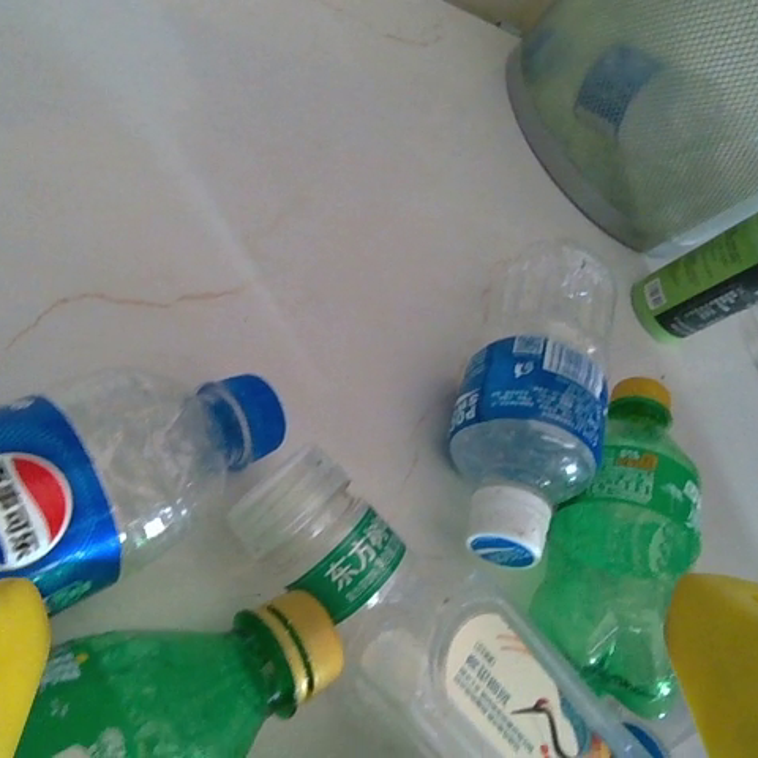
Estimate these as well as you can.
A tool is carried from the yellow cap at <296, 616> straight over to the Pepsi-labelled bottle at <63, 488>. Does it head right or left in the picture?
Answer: left
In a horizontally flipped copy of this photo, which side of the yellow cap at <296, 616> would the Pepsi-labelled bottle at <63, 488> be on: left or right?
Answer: right
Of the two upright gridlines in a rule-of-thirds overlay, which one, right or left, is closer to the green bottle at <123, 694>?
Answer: left
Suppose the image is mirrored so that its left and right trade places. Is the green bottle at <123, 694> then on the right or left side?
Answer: right
